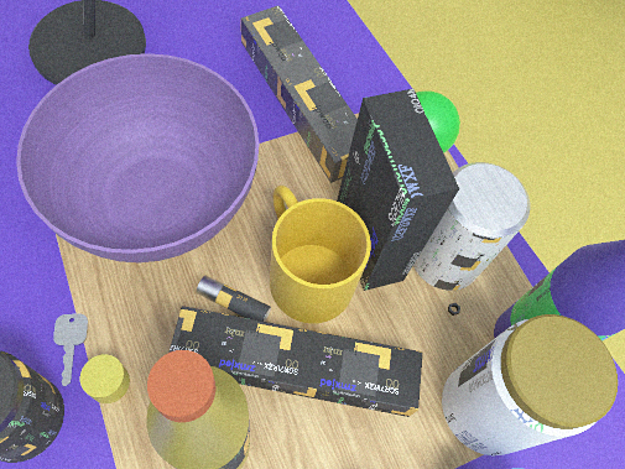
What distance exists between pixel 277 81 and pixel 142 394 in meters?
0.327

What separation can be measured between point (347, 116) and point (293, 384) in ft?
0.860

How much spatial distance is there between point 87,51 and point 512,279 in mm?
488

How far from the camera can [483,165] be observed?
0.472 metres

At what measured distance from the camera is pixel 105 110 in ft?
1.840

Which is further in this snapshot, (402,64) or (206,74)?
(402,64)

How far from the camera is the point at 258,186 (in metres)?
0.587

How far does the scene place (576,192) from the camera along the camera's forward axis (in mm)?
1448

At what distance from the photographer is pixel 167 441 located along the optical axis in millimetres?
328

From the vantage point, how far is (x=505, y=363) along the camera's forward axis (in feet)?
1.266

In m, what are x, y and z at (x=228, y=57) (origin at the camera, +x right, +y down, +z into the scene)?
(-0.093, -0.196, 0.655)

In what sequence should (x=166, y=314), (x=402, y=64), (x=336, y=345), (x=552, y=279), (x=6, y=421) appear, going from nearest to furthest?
1. (x=6, y=421)
2. (x=552, y=279)
3. (x=336, y=345)
4. (x=166, y=314)
5. (x=402, y=64)

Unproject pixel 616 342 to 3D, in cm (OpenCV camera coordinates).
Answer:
(64.1, 22.6, 129.4)

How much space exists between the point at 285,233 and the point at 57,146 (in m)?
0.223

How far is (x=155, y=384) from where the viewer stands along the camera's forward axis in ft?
0.896

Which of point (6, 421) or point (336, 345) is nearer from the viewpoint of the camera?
point (6, 421)

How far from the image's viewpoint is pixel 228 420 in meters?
0.333
